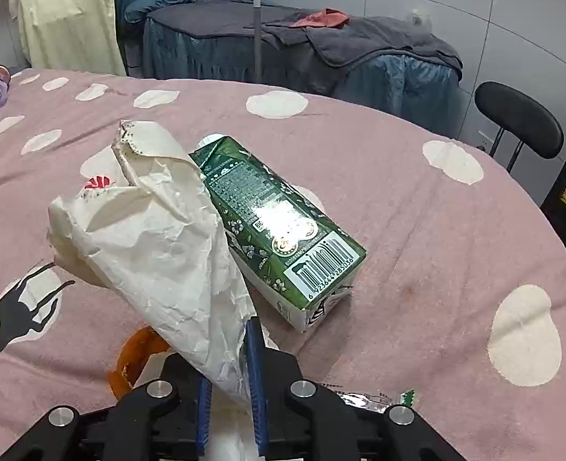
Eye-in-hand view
Please compare the crumpled paper bag @ (156, 246) and the surface at (277, 219) and say which is nearer to the camera. Format: JSON
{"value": "crumpled paper bag @ (156, 246)"}
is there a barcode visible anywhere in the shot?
Yes, a barcode is visible.
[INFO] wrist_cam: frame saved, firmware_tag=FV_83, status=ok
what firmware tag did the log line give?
It's FV_83
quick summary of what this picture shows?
A dark gripper at a crumpled white paper item on a pink cloth with white spots, with a printed box and some other items nearby.
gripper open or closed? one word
Closed
When you look at this picture and think about how far things are from the camera, which would you say is nearer, the green carton @ (282, 234) or the surface at (430, 265)? Format: JSON
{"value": "green carton @ (282, 234)"}
